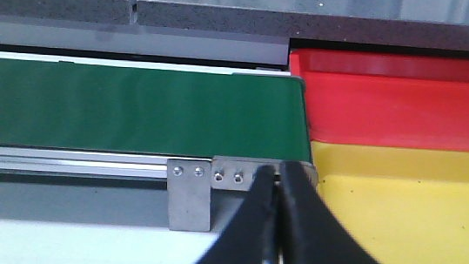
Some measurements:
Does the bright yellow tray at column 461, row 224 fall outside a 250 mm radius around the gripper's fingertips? yes
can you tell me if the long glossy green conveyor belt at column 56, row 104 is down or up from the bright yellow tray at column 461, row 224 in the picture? up
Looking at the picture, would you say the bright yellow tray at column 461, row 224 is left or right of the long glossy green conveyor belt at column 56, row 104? right
